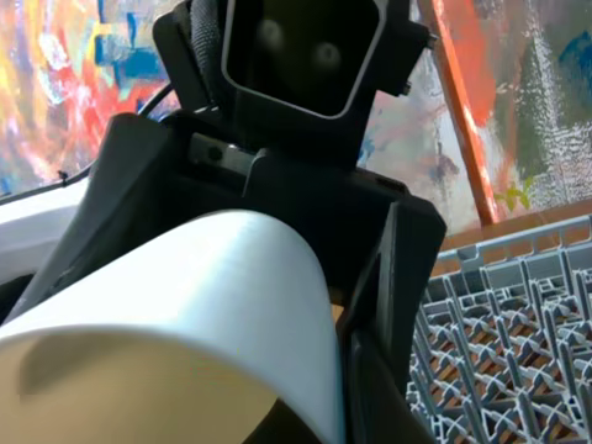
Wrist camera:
1. Relative to the camera, is point 450,172 nearer than point 104,394?
No.
2. What's the depth of point 475,72 in this frame?
Roughly 70 cm.
3. Point 412,125 or point 133,146, farther from camera?
Point 412,125.
